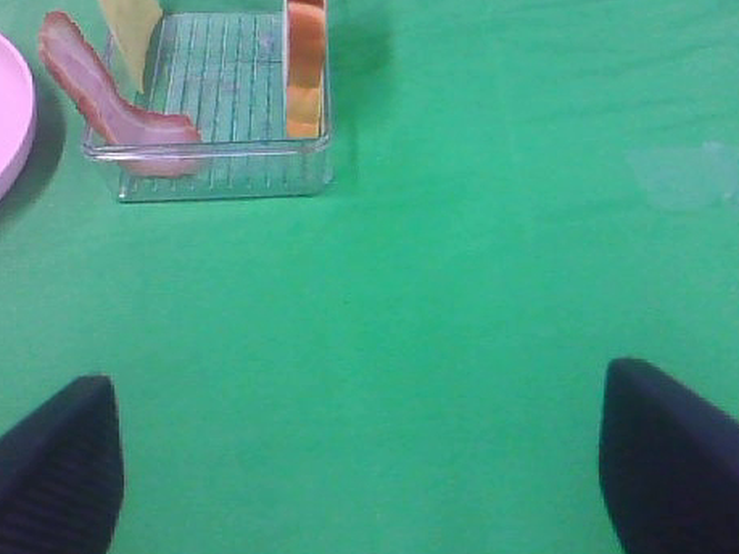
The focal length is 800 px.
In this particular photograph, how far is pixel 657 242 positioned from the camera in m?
0.439

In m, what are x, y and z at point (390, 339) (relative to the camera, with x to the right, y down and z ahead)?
(0.010, 0.030, 0.402)

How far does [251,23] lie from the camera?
0.546 m

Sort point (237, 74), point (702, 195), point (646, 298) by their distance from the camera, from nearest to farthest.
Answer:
point (646, 298) < point (702, 195) < point (237, 74)

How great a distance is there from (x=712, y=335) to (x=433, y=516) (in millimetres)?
167

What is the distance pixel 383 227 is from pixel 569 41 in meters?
0.206

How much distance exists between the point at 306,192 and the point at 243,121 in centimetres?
7.2

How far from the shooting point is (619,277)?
0.425 m

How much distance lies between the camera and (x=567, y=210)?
0.451 meters

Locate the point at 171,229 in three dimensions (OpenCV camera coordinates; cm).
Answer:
(-10.9, -2.6, 44.0)

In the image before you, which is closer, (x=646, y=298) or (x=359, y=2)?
(x=646, y=298)

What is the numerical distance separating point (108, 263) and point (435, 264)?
0.174 m

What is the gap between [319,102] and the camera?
1.484 ft

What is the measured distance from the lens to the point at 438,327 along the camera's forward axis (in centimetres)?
40.6

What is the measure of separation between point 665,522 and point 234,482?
0.920 feet

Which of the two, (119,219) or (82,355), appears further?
(119,219)

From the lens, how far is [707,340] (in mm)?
404

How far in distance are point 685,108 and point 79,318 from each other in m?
0.375

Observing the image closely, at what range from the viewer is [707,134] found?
486 mm

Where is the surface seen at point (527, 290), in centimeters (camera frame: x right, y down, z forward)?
(8.1, 0.7, 42.0)

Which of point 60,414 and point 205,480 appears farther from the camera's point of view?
point 205,480

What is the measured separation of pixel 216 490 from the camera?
35.9cm

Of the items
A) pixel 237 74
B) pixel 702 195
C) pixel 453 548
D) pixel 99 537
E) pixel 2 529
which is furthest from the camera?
pixel 237 74
